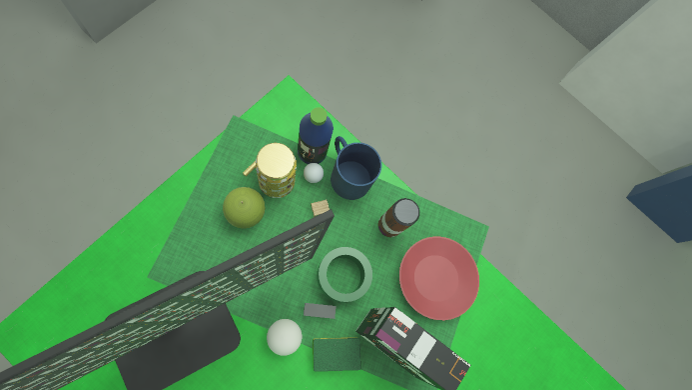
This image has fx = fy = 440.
Q1. From the viewpoint of this shot, is the ball near (314, 173) under 0.6 m away? Answer yes or no.
A1. no

Q2. I want to know how far the mug near (354, 169) is from the camera. Use m.
A2. about 0.957 m

Q3. Of pixel (16, 207) and pixel (364, 190), which is a longer way from the camera?
A3. pixel (16, 207)

Q4. Distance from camera: which is greater, pixel (326, 348) or pixel (92, 347)?
A4. pixel (326, 348)

Q5. Pixel (16, 207) from the bottle near (315, 136), distance in m?
A5. about 1.518 m

Q6. Is the bottle near (315, 136) more than 0.5 m from where the picture was taken? Answer yes or no.
A6. yes

Q7. Tell me how far into the scene pixel (345, 351) sits, measured from the camera. Use m.
A7. about 0.829 m

Q8. How far off is the ball near (314, 173) from the mug near (354, 169) in m?
A8. about 0.103 m

